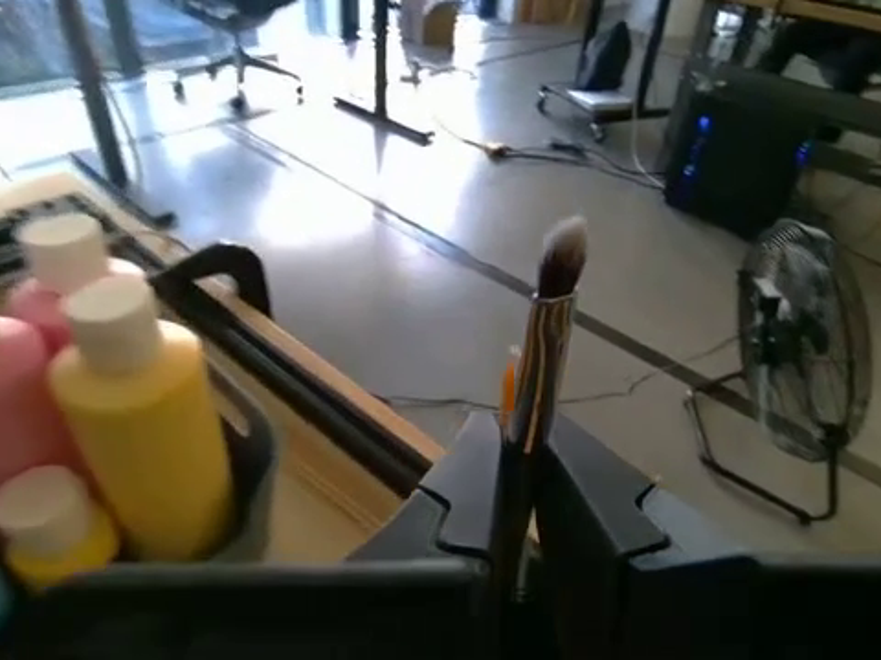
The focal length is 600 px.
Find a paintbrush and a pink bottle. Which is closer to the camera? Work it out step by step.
Paintbrush: at (562, 259), depth ≈ 8.5 cm
Pink bottle: at (61, 239), depth ≈ 22.4 cm
Compare the depths: 8.5 < 22.4
Answer: paintbrush
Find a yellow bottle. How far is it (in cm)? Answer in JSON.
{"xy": [127, 376], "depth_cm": 20.4}
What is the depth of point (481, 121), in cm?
331.6
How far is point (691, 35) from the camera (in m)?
3.159
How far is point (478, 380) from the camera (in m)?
1.694
